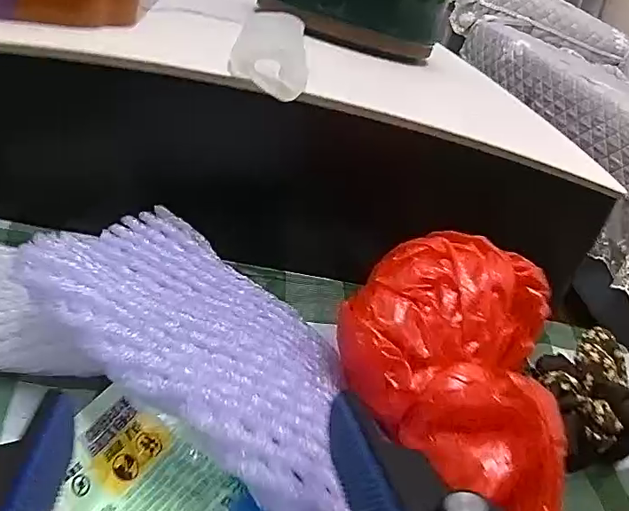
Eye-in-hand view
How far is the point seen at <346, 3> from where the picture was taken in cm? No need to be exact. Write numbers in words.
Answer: Thirty-four centimetres
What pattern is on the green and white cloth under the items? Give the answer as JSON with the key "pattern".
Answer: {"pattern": "checked"}
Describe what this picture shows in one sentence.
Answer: A gripper's dark blue and black fingers reach toward a purple foam net sleeve, a bundled red plastic bag, a printed plastic packet and a dark patterned scrunchie-like item, all in front of a black piece of furniture with a white top.
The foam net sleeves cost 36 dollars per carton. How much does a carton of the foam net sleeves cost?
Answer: A carton of the foam net sleeves costs 36 dollars.
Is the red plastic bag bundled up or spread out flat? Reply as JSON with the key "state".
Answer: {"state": "bundled up"}
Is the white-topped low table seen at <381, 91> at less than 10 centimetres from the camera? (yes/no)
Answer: No
